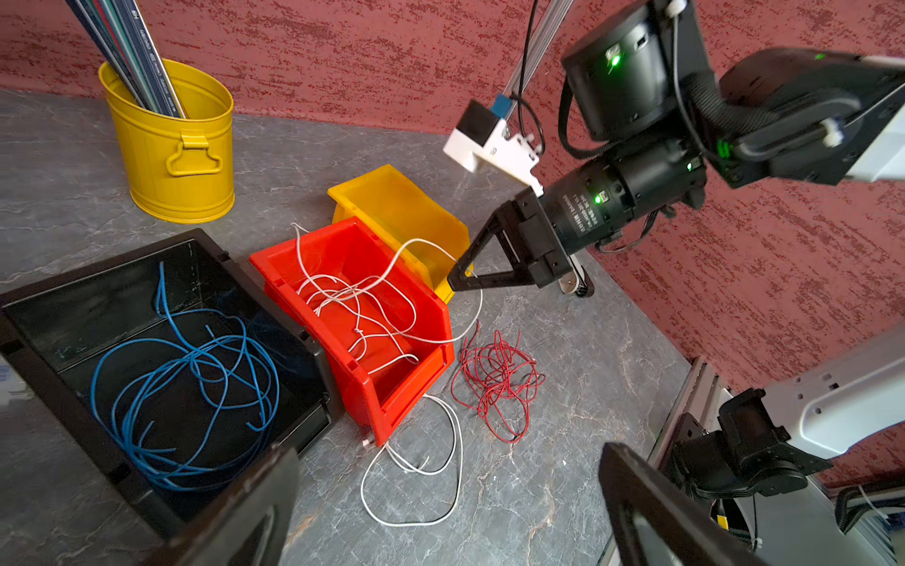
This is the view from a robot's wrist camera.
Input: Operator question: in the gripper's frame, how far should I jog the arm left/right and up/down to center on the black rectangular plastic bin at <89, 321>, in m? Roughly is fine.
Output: Left 0.25 m and down 0.04 m
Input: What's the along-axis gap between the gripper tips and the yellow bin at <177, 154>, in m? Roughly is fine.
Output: Approx. 0.24 m
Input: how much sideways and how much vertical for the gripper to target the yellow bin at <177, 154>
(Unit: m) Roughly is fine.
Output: Left 0.24 m and up 0.05 m
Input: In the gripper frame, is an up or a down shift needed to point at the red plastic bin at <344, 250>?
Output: Down
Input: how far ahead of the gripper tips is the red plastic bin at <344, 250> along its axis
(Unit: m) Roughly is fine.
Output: Approx. 0.27 m
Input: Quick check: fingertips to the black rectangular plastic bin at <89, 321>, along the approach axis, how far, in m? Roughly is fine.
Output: Approx. 0.13 m
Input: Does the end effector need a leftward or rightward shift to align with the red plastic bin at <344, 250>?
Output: Left
